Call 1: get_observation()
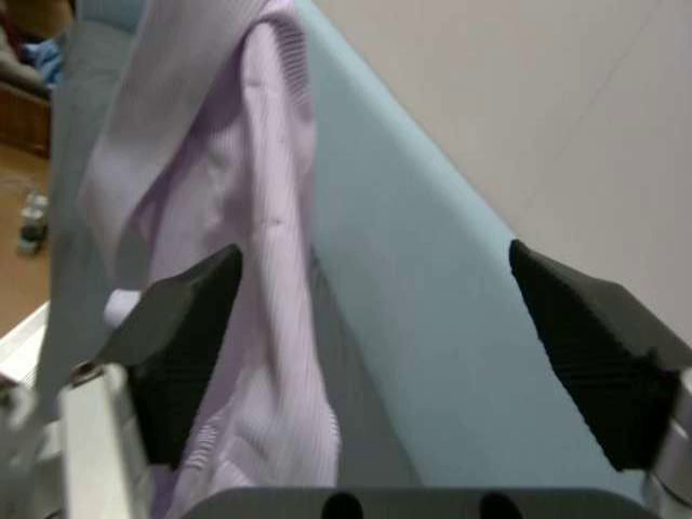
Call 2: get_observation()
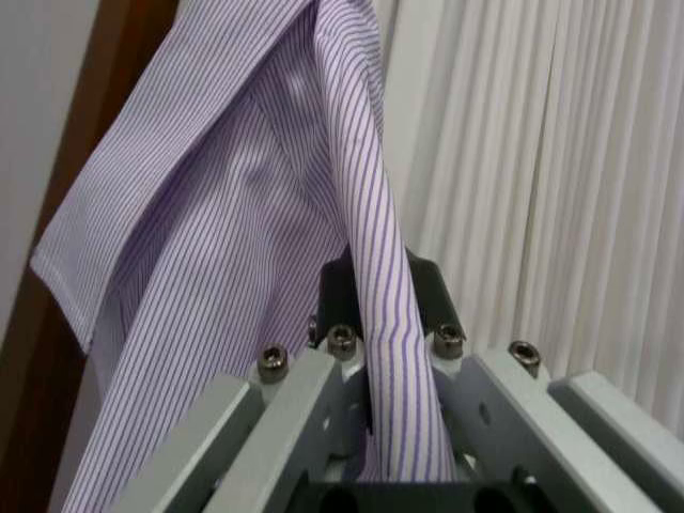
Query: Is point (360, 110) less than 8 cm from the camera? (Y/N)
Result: N
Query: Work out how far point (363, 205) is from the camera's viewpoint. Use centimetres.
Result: 11.3 cm
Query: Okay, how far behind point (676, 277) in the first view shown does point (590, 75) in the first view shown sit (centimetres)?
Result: 9.2 cm
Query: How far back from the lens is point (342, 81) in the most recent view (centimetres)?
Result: 13.0 cm
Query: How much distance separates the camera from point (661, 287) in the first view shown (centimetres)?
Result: 48.9 cm
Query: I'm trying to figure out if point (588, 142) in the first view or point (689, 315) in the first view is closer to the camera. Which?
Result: point (689, 315) in the first view
